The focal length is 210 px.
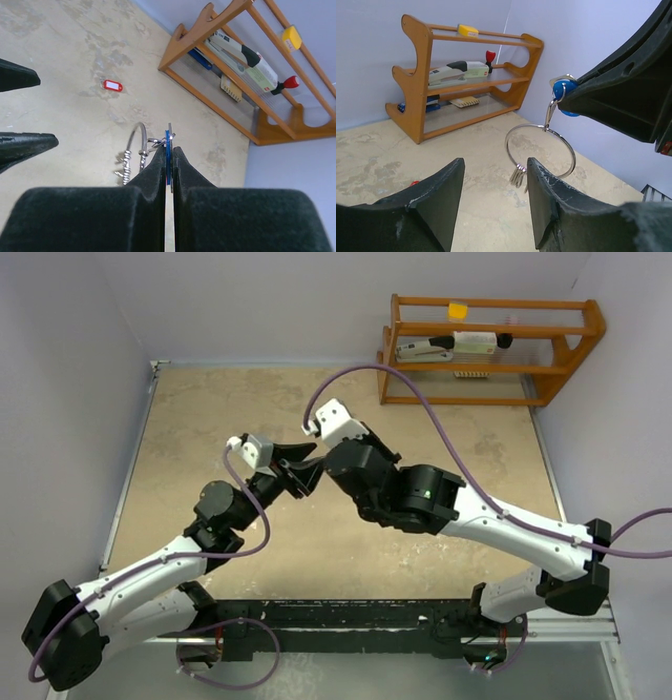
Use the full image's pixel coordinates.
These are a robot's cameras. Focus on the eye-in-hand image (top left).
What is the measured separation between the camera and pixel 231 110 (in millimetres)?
748

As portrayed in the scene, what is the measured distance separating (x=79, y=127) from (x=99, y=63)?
165 millimetres

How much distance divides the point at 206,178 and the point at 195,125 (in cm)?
16.0

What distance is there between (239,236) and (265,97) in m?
0.671

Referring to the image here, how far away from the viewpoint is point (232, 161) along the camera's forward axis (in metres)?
0.687

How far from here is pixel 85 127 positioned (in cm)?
43.9

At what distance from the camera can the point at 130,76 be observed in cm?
53.1

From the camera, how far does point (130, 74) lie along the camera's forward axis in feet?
1.749

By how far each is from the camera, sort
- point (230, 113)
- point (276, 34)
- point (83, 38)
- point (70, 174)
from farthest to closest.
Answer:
point (230, 113)
point (83, 38)
point (276, 34)
point (70, 174)

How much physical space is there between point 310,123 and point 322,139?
7.1cm

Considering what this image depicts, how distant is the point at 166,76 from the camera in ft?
1.980

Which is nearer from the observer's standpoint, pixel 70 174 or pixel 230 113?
pixel 70 174

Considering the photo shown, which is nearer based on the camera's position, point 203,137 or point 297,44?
point 297,44

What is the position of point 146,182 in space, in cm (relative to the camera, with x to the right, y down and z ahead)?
(-1.0, 2.2, 8.3)

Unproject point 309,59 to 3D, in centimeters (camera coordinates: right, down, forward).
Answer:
(34.2, -17.2, 50.6)

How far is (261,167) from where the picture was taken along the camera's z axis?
2.386 feet

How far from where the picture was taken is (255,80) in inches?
23.24
